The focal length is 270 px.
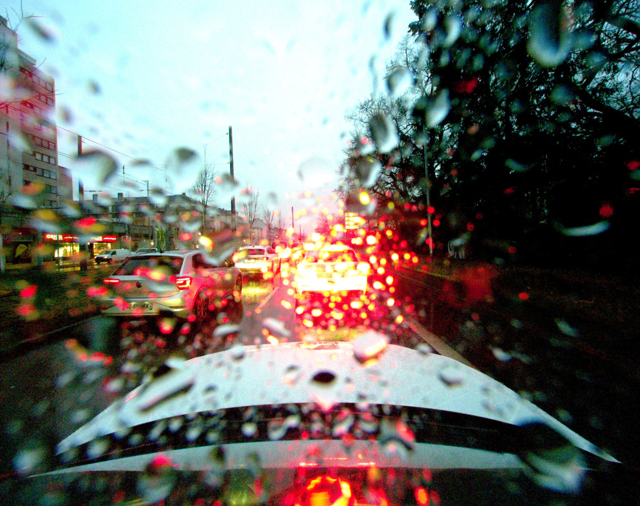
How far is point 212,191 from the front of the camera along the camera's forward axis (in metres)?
14.4

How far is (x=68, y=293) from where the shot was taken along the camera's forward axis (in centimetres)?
859

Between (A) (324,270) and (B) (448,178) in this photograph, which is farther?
(B) (448,178)

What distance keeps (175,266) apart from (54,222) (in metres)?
46.9

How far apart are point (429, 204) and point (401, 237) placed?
482 cm

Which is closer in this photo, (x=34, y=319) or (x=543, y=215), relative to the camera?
(x=34, y=319)

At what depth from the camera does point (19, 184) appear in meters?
40.8

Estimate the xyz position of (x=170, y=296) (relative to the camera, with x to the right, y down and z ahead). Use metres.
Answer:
(-2.60, 0.74, 4.58)

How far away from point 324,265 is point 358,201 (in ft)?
81.8

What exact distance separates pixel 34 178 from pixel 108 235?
51.5 feet

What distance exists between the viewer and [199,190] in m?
13.4

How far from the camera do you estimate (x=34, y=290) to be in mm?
9295

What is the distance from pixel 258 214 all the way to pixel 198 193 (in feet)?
35.8

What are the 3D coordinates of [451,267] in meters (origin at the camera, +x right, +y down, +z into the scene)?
(4.48, 0.46, 9.25)

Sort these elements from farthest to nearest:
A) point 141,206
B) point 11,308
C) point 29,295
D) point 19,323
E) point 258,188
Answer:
point 141,206 > point 258,188 > point 29,295 > point 11,308 > point 19,323

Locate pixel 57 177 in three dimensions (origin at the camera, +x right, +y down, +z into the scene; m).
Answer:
(-50.79, -14.41, 49.45)

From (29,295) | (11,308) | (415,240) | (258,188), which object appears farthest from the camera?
(258,188)

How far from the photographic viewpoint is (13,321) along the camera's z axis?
491 cm

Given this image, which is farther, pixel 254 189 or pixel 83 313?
pixel 254 189

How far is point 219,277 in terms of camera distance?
6040mm

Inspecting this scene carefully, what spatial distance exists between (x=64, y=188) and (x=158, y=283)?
260 feet

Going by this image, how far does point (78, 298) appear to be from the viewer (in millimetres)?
7433

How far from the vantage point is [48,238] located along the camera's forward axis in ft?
120
